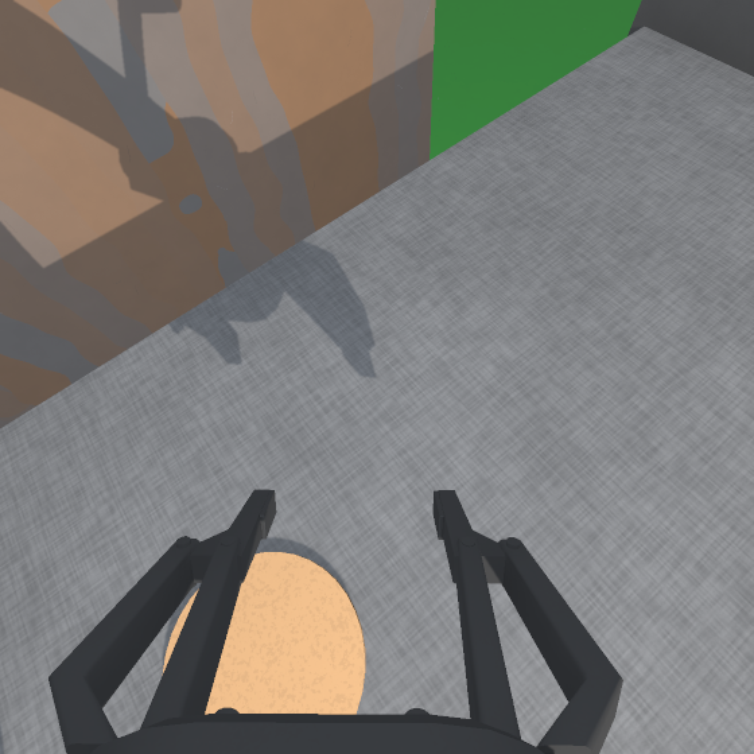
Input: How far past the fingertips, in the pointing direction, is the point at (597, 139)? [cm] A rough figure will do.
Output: 21 cm
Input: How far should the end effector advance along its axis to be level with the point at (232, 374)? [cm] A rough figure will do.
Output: 10 cm
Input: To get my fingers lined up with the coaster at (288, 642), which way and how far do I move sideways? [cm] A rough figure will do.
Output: 3 cm left
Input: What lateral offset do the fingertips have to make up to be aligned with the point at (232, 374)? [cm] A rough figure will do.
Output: 8 cm left
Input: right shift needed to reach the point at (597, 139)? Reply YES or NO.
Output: YES
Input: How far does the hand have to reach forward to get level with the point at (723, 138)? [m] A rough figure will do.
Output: 0.20 m
